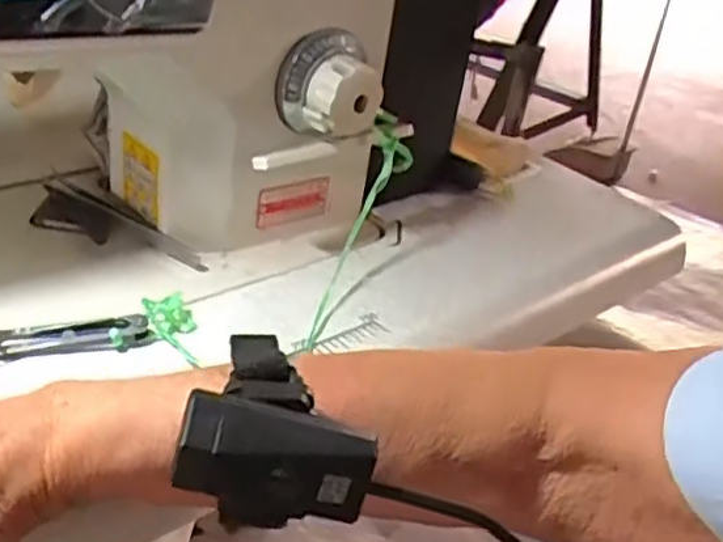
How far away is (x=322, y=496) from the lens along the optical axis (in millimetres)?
282

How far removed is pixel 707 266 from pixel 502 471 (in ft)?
2.104

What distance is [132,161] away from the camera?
490 millimetres

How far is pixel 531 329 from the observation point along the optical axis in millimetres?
513

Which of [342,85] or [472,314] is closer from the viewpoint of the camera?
[342,85]

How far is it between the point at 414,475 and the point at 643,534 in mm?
88

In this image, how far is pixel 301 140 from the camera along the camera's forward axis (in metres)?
0.462

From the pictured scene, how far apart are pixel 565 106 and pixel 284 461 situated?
48.55 inches

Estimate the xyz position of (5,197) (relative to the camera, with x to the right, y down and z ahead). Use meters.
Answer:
(-0.227, -0.047, 0.511)

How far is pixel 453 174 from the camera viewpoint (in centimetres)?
57.2

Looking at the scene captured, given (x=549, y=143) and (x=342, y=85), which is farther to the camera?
(x=549, y=143)

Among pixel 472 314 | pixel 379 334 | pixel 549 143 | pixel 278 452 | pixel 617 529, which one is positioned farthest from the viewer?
pixel 549 143

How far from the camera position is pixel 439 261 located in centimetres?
51.0

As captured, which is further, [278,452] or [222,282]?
[222,282]

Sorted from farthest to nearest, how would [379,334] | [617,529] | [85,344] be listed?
1. [379,334]
2. [85,344]
3. [617,529]

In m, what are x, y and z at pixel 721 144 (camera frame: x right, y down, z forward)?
(0.719, -0.253, 1.656)

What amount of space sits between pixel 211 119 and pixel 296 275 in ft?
0.343

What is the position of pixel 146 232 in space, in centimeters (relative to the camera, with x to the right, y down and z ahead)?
(-13.0, -2.3, 48.6)

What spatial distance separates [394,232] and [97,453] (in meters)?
0.273

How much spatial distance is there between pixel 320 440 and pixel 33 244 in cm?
28.0

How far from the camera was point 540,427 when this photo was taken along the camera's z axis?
1.051ft

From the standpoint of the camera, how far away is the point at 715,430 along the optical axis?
0.266m

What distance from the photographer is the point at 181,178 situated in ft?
1.525
